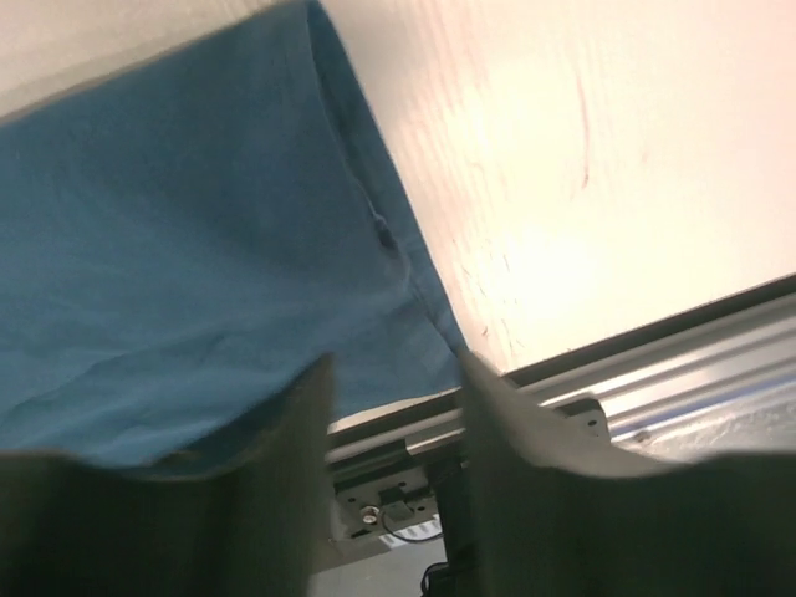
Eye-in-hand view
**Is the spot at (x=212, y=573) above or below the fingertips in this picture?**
below

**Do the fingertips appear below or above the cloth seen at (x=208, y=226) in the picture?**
below

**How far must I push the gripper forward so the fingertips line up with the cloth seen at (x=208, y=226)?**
roughly 0.081 metres

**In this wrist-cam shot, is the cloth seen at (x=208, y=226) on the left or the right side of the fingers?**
left

